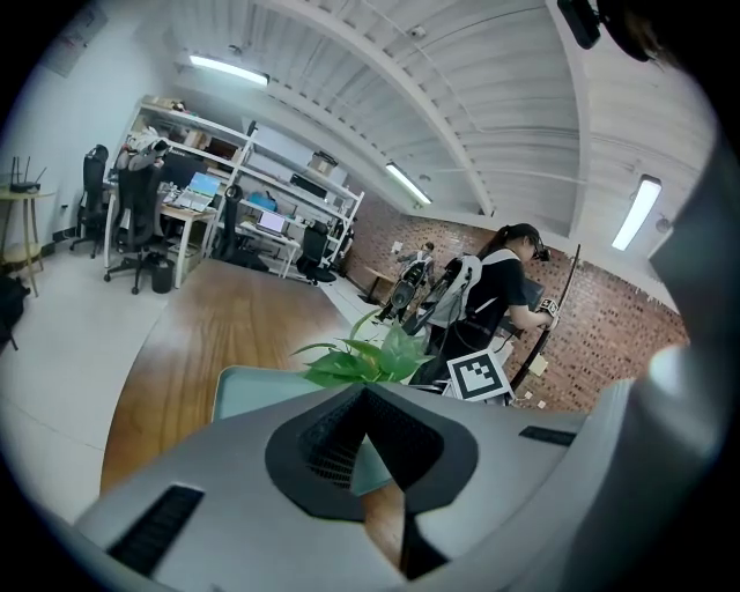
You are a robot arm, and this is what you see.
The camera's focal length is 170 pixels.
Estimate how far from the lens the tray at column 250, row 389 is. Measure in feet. It's about 0.8 feet away.
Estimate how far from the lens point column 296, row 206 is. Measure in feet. It's about 12.0 feet away.
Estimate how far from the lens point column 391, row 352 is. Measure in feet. It's about 0.8 feet away.
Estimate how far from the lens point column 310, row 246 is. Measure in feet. It's about 8.2 feet away.
